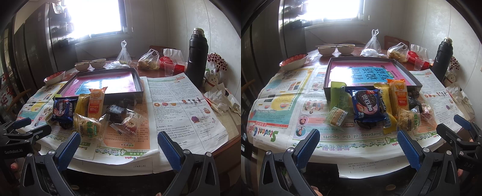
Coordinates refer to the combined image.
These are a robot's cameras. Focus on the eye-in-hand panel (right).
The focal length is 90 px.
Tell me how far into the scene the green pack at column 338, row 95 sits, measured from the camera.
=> 20.7cm
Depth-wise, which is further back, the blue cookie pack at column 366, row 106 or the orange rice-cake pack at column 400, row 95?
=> The orange rice-cake pack
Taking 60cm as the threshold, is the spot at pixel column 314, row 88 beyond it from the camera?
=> No
